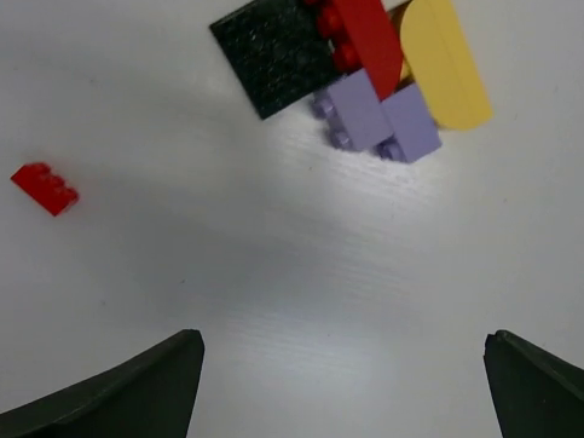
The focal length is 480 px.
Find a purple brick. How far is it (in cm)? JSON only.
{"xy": [416, 139], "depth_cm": 22.1}
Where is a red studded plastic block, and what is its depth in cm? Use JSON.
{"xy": [47, 188], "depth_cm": 21.3}
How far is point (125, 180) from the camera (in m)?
0.230
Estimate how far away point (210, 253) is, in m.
0.248
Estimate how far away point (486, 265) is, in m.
0.283
